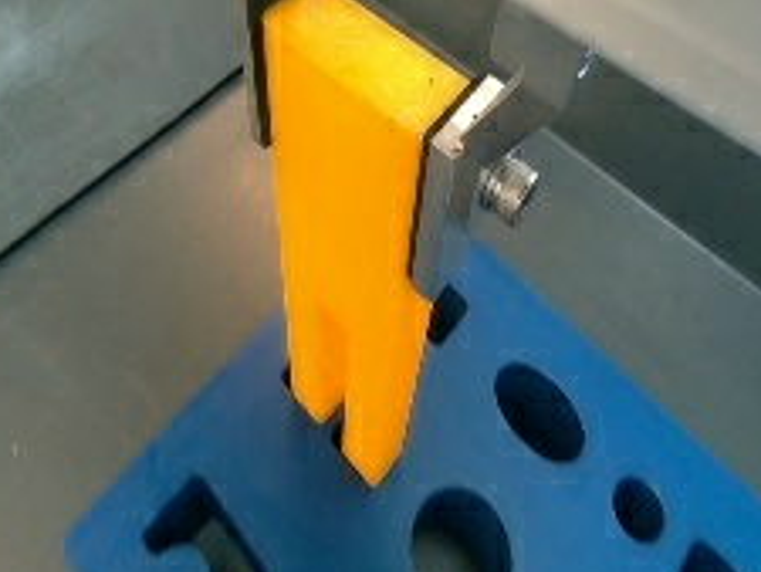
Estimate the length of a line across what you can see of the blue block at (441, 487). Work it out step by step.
True span ~ 28.0 cm
Edge pixels: (113, 487), (742, 487)
Span in pixels = 742 - 113 = 629 px
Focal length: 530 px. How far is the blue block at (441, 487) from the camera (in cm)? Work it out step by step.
Distance from the camera = focal length * true span / span in pixels = 530 * 28.0 / 629 = 23.6 cm
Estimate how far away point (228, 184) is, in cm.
36.9
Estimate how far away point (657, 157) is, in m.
0.360
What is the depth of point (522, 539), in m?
0.224
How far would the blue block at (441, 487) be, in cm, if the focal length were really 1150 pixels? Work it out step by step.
Distance from the camera = focal length * true span / span in pixels = 1150 * 28.0 / 629 = 51.2 cm
